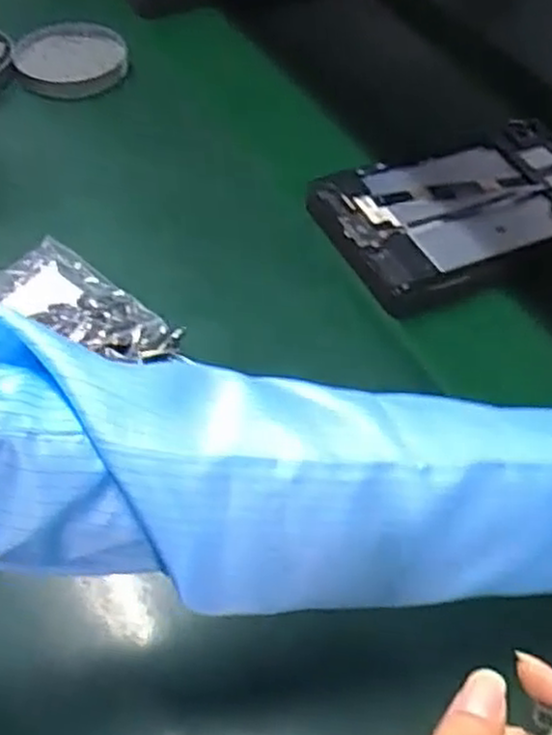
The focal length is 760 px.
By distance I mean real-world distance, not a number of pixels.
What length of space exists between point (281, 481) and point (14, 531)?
9.6 cm

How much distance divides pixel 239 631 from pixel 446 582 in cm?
17.8

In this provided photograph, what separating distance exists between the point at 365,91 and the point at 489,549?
28.77 inches

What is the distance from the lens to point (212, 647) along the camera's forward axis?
0.459 meters

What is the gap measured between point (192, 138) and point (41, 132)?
14.8 cm

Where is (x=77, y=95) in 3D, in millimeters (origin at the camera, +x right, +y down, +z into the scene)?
(-207, -282, 807)

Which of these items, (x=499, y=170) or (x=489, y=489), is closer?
(x=489, y=489)

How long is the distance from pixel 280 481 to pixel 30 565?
0.117 meters

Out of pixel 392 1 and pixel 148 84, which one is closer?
pixel 148 84

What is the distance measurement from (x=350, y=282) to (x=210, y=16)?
0.484m

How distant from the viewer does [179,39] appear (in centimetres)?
89.9

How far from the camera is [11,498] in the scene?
0.257 metres

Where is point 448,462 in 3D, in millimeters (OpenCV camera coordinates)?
(68, 38, 304)

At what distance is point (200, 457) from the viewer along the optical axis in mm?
273

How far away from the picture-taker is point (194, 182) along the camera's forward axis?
72.3 centimetres

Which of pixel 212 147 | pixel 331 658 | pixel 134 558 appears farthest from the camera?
pixel 212 147

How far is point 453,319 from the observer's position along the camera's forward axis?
0.609m

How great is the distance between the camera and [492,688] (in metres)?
0.255

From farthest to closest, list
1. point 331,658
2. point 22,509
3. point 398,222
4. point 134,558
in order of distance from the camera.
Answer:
point 398,222, point 331,658, point 134,558, point 22,509

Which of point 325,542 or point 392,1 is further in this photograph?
point 392,1

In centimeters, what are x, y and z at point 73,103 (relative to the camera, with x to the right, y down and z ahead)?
(-21.0, -27.2, 80.2)

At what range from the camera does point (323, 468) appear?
0.288 metres

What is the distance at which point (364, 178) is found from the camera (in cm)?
69.3
